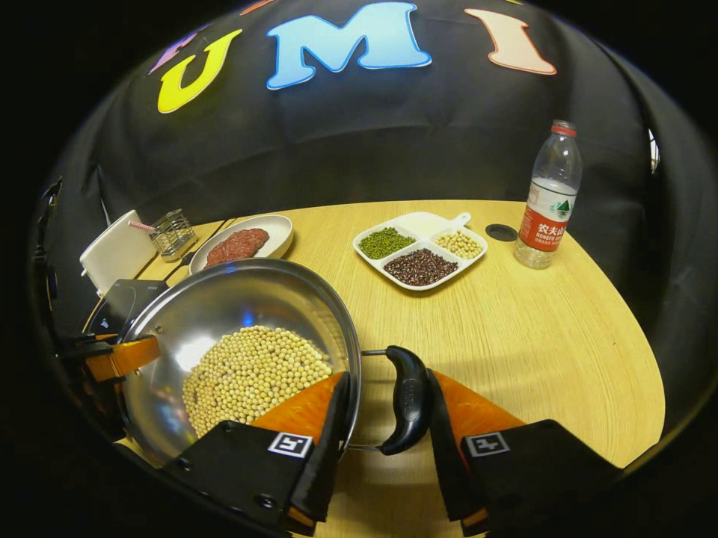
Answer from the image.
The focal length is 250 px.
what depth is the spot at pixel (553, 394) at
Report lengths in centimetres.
12.6 centimetres
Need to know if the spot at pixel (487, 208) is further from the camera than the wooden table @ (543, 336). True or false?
true
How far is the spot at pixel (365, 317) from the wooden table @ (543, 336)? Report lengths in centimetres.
19.2 centimetres
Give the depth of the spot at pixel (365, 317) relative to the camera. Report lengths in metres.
0.253 metres
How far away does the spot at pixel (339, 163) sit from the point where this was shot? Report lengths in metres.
0.478 metres
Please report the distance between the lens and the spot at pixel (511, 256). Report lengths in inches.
11.4 inches
